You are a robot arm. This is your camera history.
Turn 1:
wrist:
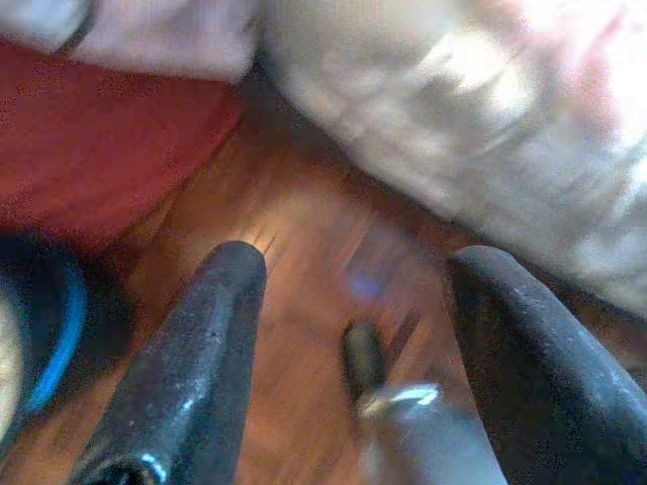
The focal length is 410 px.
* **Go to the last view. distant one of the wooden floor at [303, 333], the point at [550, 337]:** The wooden floor at [303, 333]
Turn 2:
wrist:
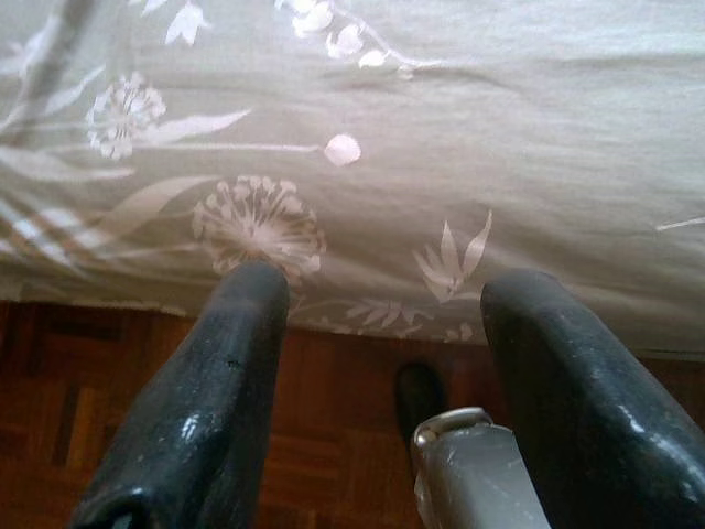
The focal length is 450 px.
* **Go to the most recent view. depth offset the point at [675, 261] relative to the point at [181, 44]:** -0.04 metres
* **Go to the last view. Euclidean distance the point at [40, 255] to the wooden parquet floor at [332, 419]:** 0.50 metres
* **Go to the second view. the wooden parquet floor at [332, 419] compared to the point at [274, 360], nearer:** The point at [274, 360]
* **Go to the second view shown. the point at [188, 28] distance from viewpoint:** 0.30 metres
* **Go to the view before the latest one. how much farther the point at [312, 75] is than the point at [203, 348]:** 0.31 metres
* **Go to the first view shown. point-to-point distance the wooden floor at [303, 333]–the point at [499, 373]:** 0.62 metres
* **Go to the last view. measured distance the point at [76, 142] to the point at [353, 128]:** 0.19 metres
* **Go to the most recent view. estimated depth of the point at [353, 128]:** 0.28 metres
